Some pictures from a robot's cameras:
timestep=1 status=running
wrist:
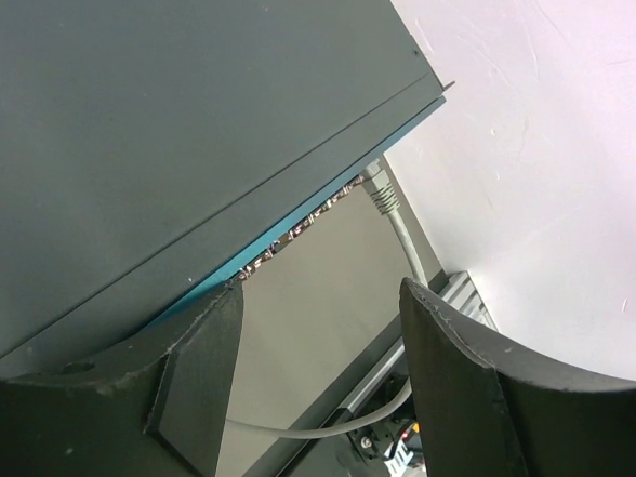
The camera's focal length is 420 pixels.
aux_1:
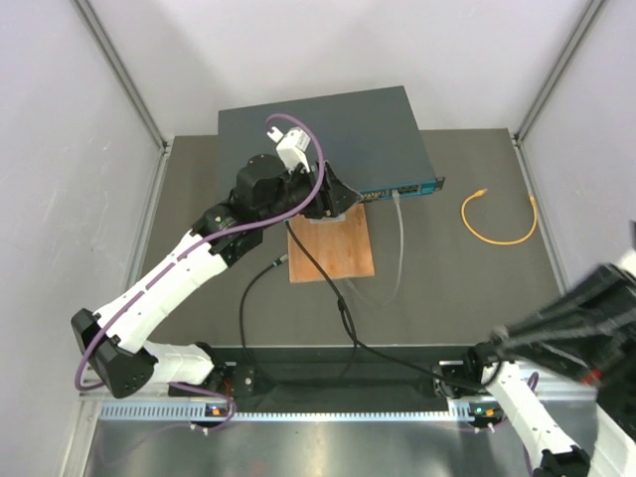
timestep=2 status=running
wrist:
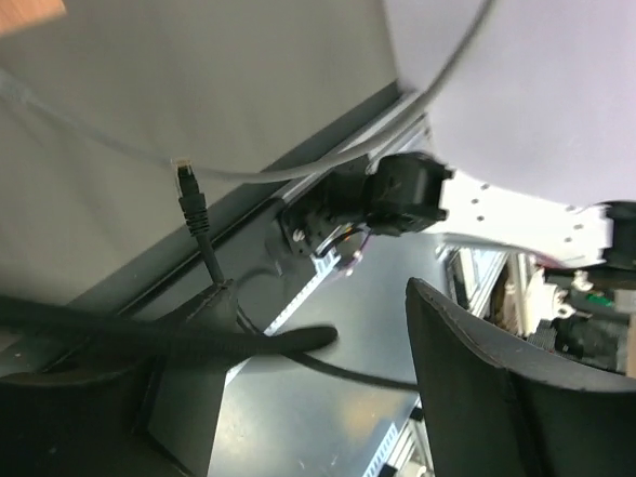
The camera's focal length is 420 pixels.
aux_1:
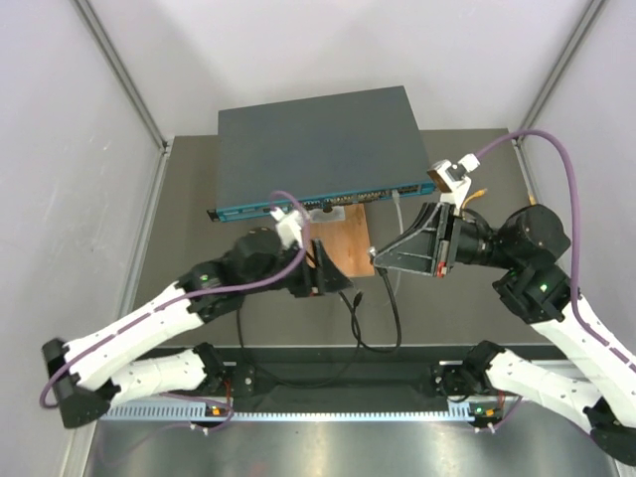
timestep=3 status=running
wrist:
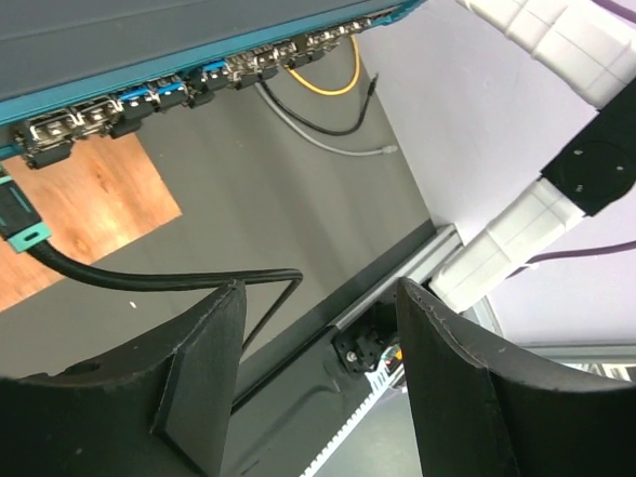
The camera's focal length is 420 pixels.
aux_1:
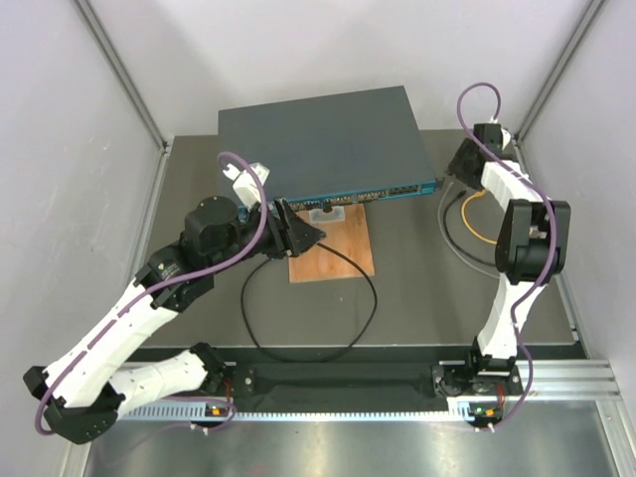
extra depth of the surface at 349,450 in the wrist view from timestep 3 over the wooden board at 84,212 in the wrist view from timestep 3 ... 6.4 inches
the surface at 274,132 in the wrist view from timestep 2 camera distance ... 18.7 inches
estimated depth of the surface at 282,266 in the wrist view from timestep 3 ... 22.1 inches
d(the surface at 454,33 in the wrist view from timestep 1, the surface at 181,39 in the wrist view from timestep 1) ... 24.0 inches
